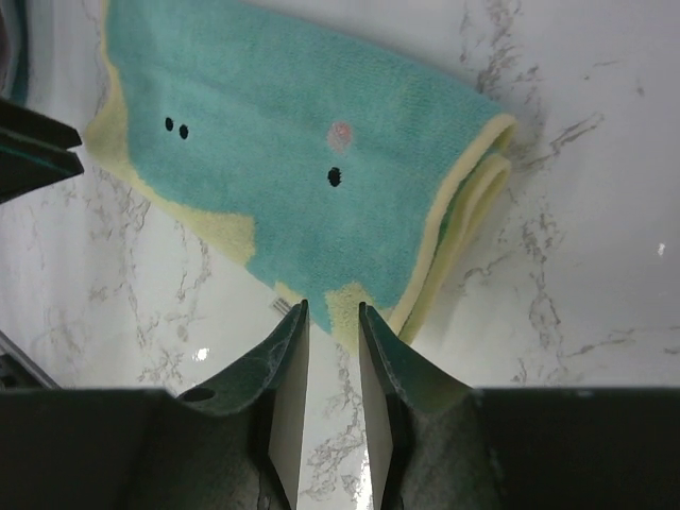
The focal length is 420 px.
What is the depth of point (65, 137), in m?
0.275
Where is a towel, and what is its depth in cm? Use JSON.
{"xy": [334, 162], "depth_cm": 18.9}
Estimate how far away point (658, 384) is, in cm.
15.1
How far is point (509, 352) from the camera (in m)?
0.179
